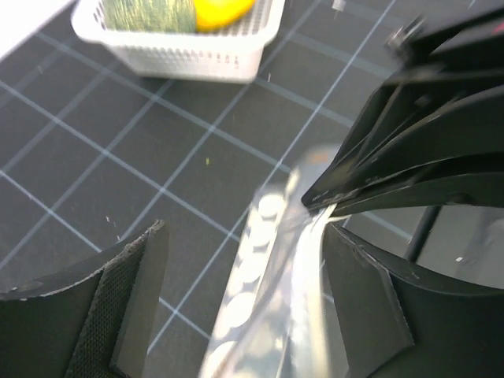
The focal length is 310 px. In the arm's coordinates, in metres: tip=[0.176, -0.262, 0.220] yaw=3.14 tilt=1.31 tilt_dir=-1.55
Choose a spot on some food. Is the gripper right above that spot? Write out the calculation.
Food: pixel (153, 16)
Going straight down, the gripper lands at: (266, 287)
Error right in the picture: about -0.121 m
Error up in the picture: about 0.301 m
Picture right, in the arm's axes = (cos(yaw), sin(yaw)) = (cos(3.14), sin(3.14)) = (-1.000, 0.002)
Picture up, in the arm's axes = (-sin(yaw), cos(yaw)) = (-0.002, -1.000)
Move = error right * picture right + error up * picture up = -0.121 * (-1.000, 0.002) + 0.301 * (-0.002, -1.000) = (0.120, -0.301) m
New position = tip + move = (0.176, -0.262) + (0.120, -0.301) = (0.296, -0.563) m
Distance to move = sqrt(0.120^2 + (-0.301)^2) = 0.324 m
Lined up (within 0.02 m)? 0.324 >= 0.02, so no
